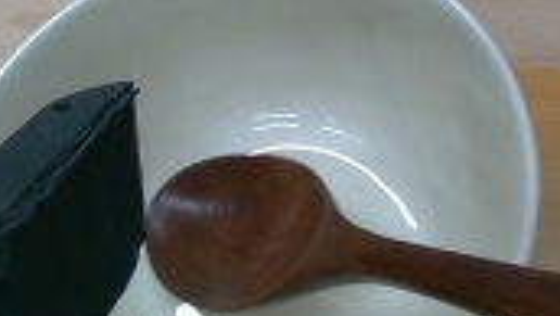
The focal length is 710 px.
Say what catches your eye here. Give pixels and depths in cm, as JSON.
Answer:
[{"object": "spoon", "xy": [252, 226], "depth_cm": 15.5}, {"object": "bowl", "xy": [310, 47], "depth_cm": 18.1}]

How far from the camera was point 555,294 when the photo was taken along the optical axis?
0.093 m

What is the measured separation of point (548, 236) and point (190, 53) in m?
0.105

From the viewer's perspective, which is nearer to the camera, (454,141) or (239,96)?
(454,141)

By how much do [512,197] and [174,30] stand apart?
9.4 centimetres

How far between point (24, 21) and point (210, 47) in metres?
0.117

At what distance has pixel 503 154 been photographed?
0.448 ft

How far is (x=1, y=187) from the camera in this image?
0.075 meters

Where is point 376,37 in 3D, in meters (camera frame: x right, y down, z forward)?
(0.023, -0.029, 0.168)

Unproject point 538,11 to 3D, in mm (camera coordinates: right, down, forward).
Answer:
(84, -47, 220)

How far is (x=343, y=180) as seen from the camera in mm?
189

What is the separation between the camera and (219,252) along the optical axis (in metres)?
0.157

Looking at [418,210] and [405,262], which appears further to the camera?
[418,210]

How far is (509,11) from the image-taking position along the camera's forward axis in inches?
8.74

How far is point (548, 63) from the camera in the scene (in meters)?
0.210

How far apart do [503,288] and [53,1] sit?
0.213 m

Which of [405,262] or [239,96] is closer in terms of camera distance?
[405,262]

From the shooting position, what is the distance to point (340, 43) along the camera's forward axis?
0.176 m
